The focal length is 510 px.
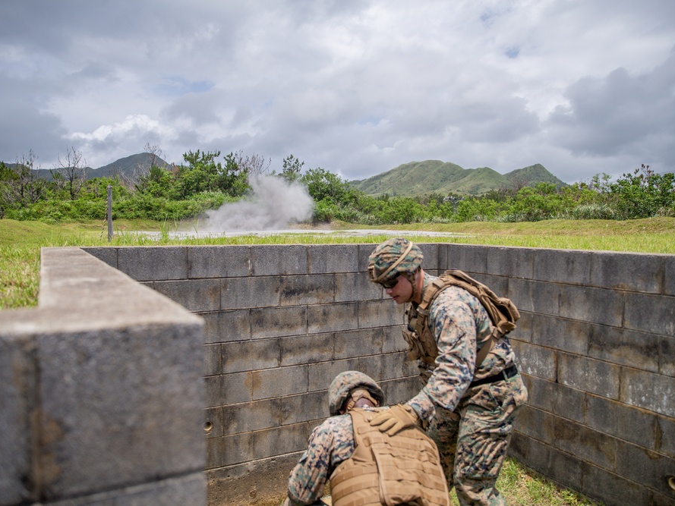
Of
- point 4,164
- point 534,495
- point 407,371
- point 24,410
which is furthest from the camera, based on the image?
point 4,164

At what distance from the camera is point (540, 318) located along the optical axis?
5.24 metres

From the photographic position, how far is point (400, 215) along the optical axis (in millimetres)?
33451

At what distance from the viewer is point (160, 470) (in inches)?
51.6

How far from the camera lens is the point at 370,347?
5.86 metres

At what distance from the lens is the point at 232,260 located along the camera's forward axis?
5076mm

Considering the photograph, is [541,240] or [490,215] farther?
[490,215]

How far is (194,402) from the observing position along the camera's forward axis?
1.33 metres

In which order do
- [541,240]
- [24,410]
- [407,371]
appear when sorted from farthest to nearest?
[541,240] → [407,371] → [24,410]

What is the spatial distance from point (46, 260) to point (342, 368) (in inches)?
131

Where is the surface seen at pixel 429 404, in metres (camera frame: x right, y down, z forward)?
(0.49, 0.82, 2.75)

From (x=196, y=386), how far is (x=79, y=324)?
1.08ft

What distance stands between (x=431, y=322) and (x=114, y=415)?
226 cm

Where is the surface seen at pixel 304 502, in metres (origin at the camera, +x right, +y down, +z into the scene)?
(-0.17, 1.30, 2.66)

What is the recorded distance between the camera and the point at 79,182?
129ft

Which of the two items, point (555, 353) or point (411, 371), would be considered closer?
point (555, 353)

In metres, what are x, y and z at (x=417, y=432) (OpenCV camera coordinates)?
(0.42, 0.93, 2.64)

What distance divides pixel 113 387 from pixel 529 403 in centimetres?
502

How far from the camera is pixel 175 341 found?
1293 millimetres

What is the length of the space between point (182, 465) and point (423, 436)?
162cm

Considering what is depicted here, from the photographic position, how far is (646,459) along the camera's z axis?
4.31m

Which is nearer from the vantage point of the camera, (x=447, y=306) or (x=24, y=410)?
(x=24, y=410)

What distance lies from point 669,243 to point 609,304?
2044 mm
